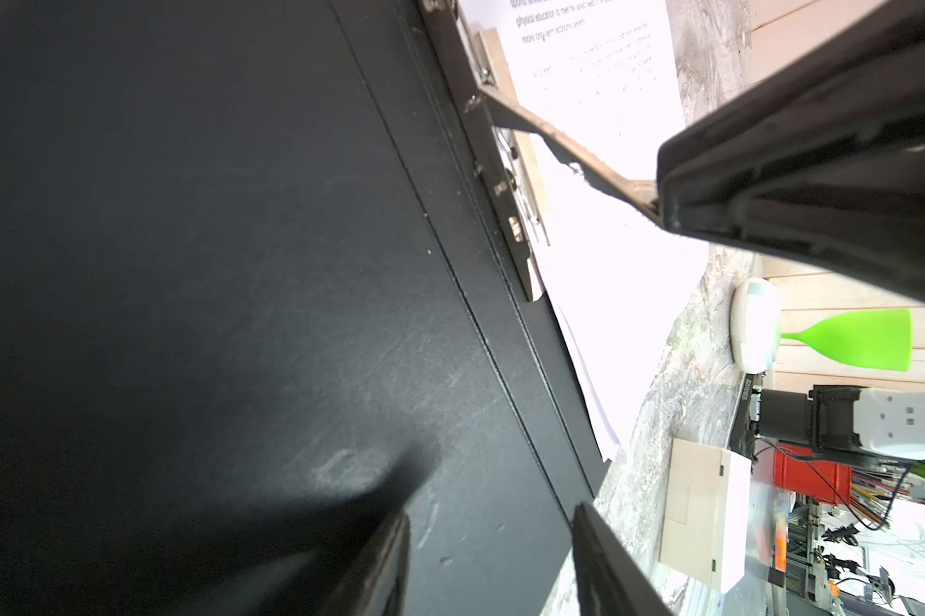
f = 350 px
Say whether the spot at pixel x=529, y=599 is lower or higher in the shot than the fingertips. lower
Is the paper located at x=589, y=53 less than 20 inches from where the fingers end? yes
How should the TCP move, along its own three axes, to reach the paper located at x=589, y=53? right 2.0 inches; up 4.7 inches; forward 5.5 inches
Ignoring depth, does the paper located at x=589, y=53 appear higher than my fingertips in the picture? yes
